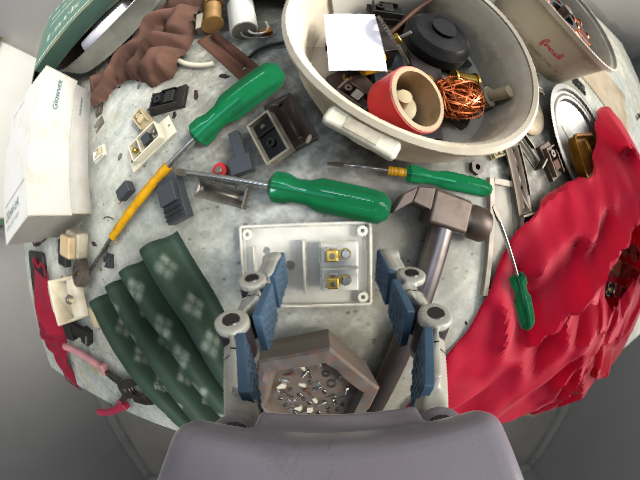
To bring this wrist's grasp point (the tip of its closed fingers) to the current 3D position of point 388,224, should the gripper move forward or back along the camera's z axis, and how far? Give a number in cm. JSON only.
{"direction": "forward", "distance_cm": 4.6}

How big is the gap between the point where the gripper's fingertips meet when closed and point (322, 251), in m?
0.039

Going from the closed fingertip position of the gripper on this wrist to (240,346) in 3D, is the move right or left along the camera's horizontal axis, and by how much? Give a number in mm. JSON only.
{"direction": "left", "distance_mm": 35}

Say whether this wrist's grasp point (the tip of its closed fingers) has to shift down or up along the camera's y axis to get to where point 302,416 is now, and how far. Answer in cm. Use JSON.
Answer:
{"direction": "down", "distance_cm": 1.8}

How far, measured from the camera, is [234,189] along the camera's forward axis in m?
0.185

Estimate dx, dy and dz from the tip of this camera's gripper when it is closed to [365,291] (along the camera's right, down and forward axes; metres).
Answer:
(0.028, 0.017, 0.047)

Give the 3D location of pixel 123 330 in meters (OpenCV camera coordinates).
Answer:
(-0.208, 0.096, 0.189)

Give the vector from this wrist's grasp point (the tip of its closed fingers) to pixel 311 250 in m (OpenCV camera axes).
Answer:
(-0.013, -0.015, 0.048)

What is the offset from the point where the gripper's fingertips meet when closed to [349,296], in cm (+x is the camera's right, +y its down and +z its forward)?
(1.6, 2.1, 4.9)

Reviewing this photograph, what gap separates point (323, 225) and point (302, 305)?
63mm

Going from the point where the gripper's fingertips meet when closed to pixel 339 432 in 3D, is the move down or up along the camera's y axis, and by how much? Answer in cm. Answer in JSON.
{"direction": "down", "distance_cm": 1.8}

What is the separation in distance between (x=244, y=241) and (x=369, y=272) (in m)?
0.099

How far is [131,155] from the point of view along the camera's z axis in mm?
173

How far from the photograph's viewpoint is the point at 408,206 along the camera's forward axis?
7.20 inches

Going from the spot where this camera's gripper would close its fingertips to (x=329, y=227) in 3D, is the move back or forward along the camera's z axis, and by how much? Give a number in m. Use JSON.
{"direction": "forward", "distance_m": 0.046}

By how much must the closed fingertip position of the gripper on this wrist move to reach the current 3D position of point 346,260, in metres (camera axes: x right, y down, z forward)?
(0.012, -0.009, 0.035)

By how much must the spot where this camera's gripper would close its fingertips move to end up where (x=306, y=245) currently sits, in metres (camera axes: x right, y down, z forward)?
(-0.017, -0.019, 0.047)

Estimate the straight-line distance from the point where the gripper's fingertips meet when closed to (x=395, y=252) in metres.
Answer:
0.041

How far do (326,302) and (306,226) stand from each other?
0.061 m

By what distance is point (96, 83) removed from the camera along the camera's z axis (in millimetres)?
162
